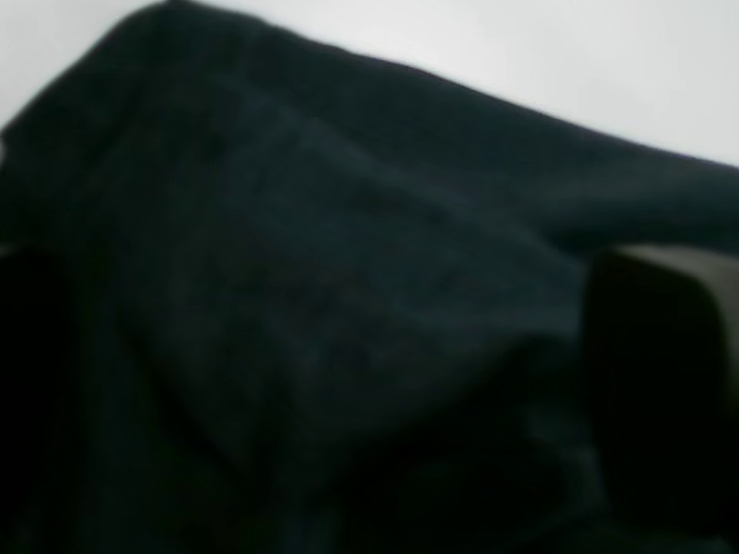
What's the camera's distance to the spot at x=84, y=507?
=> About 10.8 cm
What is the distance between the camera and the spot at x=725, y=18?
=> About 21.0 cm
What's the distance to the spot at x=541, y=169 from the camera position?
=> About 15.1 cm
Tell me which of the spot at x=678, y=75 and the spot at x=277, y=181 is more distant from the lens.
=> The spot at x=678, y=75
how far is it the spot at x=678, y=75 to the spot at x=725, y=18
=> About 2.8 cm
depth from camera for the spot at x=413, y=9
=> About 18.4 cm
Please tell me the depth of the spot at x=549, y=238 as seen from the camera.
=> About 14.3 cm
